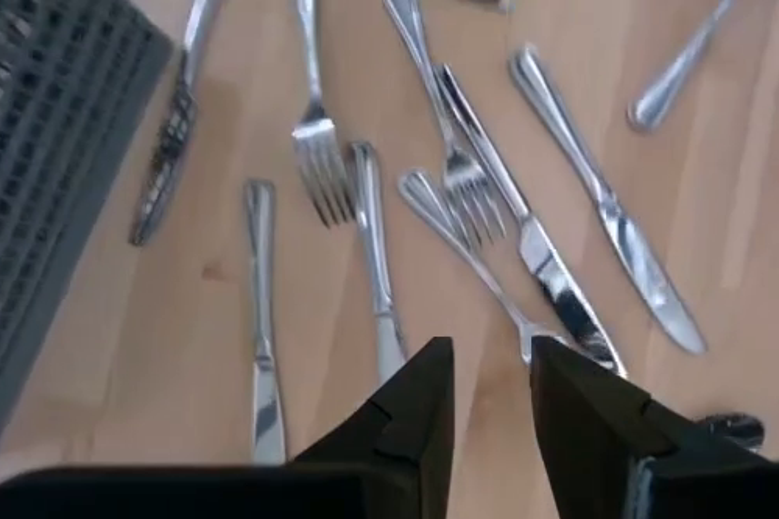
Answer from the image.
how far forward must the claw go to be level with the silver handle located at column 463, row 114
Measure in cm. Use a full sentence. Along where the gripper points, the separation between its tips and the silver handle located at column 463, row 114 is 24.1 cm.
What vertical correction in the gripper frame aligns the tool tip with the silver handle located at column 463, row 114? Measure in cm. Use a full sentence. For the arm to point straight at the silver handle located at column 463, row 114, its up/down shift in the gripper's own frame is 4.1 cm up.
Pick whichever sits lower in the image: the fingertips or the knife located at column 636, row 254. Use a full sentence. The fingertips are lower in the image.
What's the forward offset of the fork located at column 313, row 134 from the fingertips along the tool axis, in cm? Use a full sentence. Along the tool axis, the fork located at column 313, row 134 sits beyond the tool tip by 22.7 cm.
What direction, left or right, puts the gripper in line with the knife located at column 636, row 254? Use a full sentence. The knife located at column 636, row 254 is positioned to the gripper's right.
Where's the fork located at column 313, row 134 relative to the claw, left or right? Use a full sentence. To grasp the fork located at column 313, row 134, the jaws have to slide left.
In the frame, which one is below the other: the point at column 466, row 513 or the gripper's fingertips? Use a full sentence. In the frame, the point at column 466, row 513 is below the gripper's fingertips.
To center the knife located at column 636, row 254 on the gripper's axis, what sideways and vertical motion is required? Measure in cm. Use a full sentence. To line the gripper up with the knife located at column 636, row 254 in its own frame, it should move 10.5 cm right and 3.7 cm down.
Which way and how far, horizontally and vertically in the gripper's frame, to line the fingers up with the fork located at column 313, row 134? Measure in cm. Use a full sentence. The sideways and vertical offset from the gripper's axis to the fork located at column 313, row 134 is 9.0 cm left and 2.9 cm up.
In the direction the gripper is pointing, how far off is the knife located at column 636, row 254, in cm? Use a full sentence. Depth-wise, along the approach, the knife located at column 636, row 254 lies in front of the fingers by 19.5 cm.
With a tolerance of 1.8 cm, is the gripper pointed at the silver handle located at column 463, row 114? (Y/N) N
